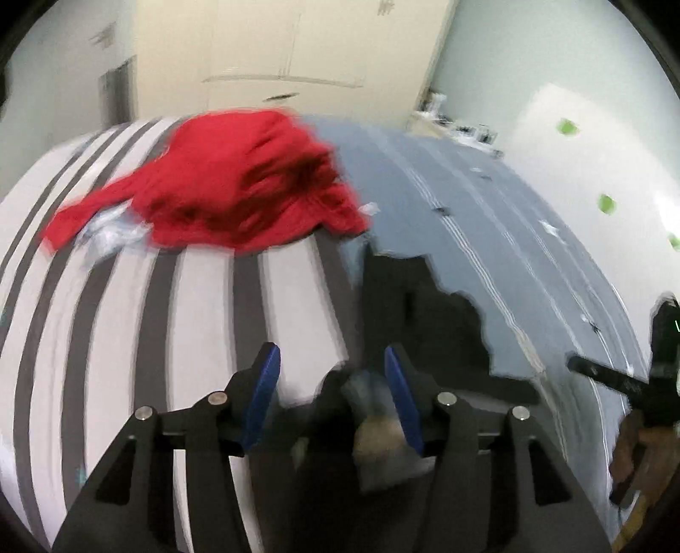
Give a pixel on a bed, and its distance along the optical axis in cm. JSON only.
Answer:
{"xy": [204, 323], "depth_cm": 21.9}

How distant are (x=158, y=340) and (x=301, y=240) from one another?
203 mm

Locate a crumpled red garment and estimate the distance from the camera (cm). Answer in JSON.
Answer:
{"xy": [238, 187], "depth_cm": 23.8}

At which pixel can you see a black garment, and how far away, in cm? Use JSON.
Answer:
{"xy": [417, 315], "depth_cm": 26.8}

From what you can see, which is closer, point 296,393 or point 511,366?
point 296,393

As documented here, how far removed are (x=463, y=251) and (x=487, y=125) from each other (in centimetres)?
114.2

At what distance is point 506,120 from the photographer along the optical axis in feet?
2.960

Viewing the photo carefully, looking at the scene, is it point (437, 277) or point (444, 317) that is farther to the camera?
point (437, 277)

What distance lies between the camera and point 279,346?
8.83 inches

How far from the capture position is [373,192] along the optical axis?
0.441m

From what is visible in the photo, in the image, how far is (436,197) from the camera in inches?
19.28

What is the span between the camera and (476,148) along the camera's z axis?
0.927 metres

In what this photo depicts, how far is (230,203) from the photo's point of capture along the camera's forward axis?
0.241 metres

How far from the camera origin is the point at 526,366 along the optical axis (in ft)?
0.873

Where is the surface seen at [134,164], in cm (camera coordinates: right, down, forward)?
(-37.4, -20.7, 34.6)

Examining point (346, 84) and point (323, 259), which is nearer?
point (323, 259)

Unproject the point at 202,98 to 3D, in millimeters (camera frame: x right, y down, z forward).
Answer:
(-631, -845, 909)

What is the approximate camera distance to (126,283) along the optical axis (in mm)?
221

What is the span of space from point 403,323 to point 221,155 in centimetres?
25.7

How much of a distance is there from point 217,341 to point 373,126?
765mm
